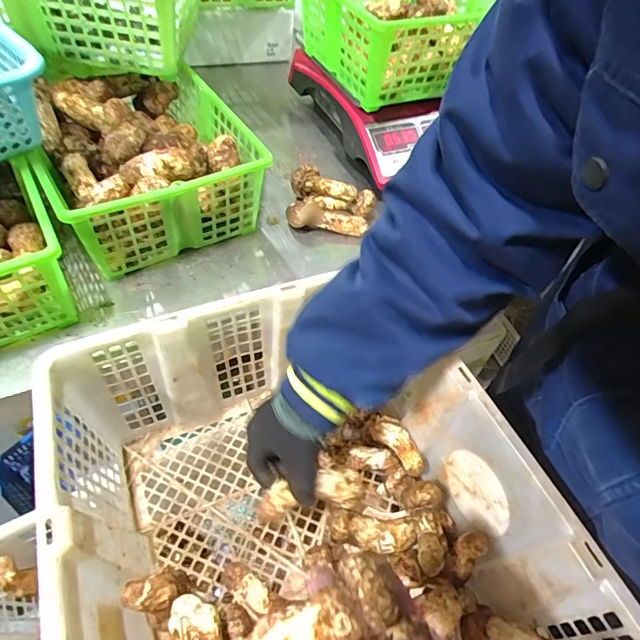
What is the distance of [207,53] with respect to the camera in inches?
29.62

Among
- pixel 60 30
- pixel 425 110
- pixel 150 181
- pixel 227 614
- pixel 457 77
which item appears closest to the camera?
pixel 457 77

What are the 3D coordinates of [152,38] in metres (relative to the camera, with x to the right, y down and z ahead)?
(-0.187, -0.315, 0.498)

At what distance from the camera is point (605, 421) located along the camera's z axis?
0.900 feet

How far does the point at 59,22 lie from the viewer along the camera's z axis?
477 mm

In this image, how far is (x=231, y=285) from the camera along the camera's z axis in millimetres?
492

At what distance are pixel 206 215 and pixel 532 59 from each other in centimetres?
34.2

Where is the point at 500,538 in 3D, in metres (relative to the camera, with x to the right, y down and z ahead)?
(0.161, 0.195, 0.397)

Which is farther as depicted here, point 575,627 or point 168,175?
point 168,175

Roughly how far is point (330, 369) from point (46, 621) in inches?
9.53

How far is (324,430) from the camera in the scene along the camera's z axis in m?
0.380

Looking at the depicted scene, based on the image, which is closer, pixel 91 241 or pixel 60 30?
pixel 91 241

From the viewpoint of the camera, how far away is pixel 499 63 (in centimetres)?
25.1

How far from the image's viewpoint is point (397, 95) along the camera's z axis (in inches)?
21.75

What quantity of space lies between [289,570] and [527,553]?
0.221 metres

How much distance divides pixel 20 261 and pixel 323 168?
0.431 meters

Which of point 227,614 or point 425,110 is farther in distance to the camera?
point 425,110

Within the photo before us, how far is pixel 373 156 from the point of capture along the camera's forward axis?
1.929 ft

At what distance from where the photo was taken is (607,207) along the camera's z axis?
0.646 ft

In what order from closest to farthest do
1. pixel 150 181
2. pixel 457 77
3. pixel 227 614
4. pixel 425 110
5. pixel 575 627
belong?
pixel 457 77 < pixel 575 627 < pixel 227 614 < pixel 150 181 < pixel 425 110

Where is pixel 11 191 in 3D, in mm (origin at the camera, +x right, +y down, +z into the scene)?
(-330, -138, 476)

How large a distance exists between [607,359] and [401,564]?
269 mm

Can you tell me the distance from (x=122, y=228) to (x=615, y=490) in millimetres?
445
